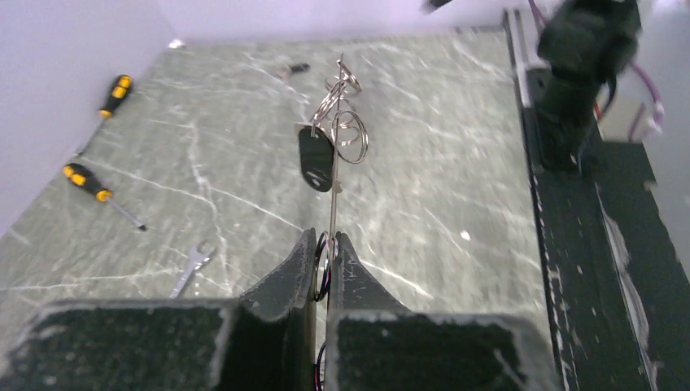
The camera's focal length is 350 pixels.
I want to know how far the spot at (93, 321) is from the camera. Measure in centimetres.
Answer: Approximately 3.3 centimetres.
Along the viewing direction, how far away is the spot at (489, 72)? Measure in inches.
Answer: Close to 21.4 inches.
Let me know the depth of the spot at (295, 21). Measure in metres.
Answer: It's roughly 0.731 metres from the lens.
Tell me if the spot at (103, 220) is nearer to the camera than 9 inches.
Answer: no
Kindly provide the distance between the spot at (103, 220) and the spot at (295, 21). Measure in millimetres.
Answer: Around 524 millimetres.
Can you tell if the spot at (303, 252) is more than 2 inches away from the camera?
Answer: yes
